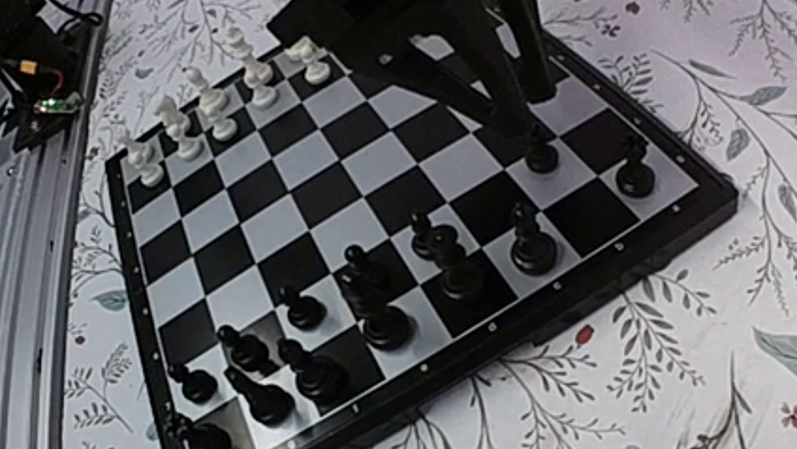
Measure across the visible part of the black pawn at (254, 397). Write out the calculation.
Physical span ≈ 2.7 cm
Opposite edges: (232, 386), (287, 414)
Span in pixels = √((287 - 232)² + (414 - 386)²) = 62 px
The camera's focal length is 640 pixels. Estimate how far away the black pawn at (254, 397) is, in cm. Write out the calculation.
Distance from the camera = focal length · physical span / span in pixels = 640 · 2.7 / 62 = 27.9 cm
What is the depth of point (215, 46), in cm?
48.8
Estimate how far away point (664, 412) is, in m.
0.224
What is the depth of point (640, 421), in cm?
22.6
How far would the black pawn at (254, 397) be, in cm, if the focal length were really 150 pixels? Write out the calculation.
Distance from the camera = focal length · physical span / span in pixels = 150 · 2.7 / 62 = 6.5 cm
